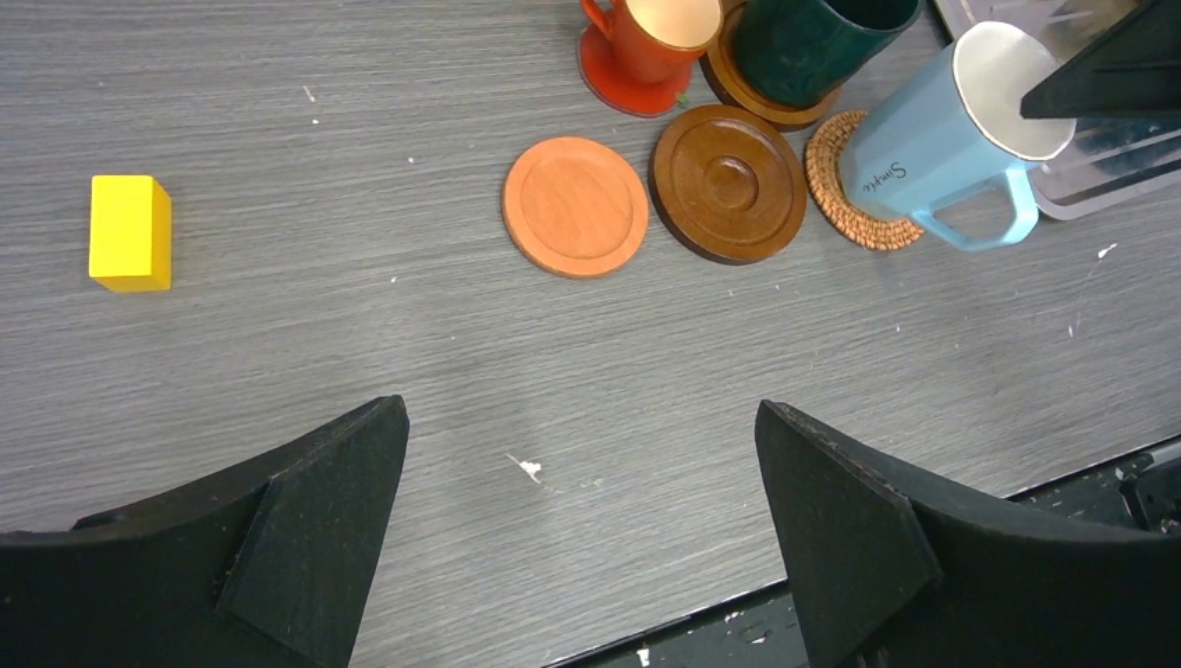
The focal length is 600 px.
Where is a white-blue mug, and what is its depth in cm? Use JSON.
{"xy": [944, 145], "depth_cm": 33.0}
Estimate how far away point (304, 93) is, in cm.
33.9
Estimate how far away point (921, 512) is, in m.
0.078
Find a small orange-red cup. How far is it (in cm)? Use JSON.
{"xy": [658, 31], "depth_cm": 34.1}
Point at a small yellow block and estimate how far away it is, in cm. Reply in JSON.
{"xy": [128, 198], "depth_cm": 28.1}
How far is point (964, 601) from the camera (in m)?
0.067
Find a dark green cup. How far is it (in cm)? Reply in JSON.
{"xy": [805, 41], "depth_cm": 35.7}
